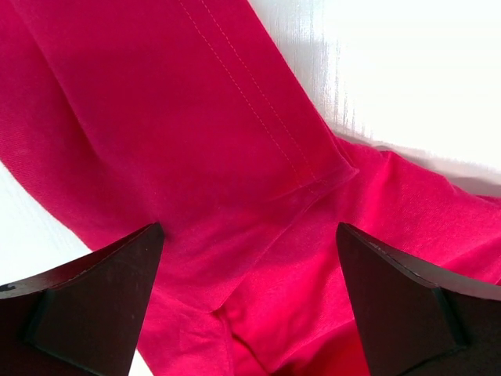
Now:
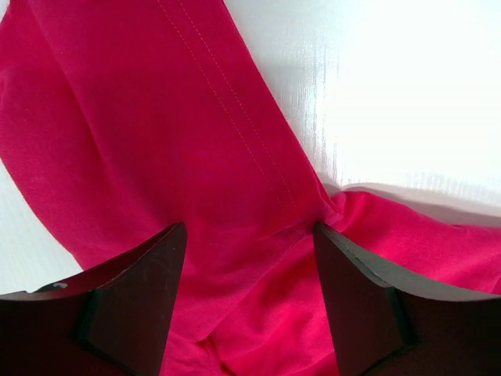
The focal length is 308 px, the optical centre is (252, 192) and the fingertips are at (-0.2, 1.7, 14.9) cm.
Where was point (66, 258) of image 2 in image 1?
[69, 233]
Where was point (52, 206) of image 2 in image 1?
[40, 180]
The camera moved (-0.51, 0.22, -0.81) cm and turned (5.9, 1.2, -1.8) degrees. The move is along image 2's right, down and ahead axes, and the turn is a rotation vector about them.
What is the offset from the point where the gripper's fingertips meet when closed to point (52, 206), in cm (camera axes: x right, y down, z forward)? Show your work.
In image 1: (40, 180)
Lens distortion: small
Without the rotation = (40, 180) rotated by (-5.9, -1.2, 1.8) degrees = (30, 205)
Shift in x = 30 − 52 = -22 px
Pixels from centre = 30 − 252 = -222 px
Depth = (focal length × move right − pixels from centre × move ahead) / shift = (308 × (-0.51) − (-222) × (-0.81)) / (-22) = (-157.08 − 179.82) / (-22) = -336.9 / (-22) = 15.3 cm
Right of the camera ≈ -10.1 cm
Down from the camera ≈ 0.7 cm
From the fingertips = (right, down, depth) − fingertips = (-10.1, 0.7, 15.3) − (-0.2, 1.7, 14.9) = (-9.9, -1.0, 0.4) cm
Is that point where the fingertips would close? no
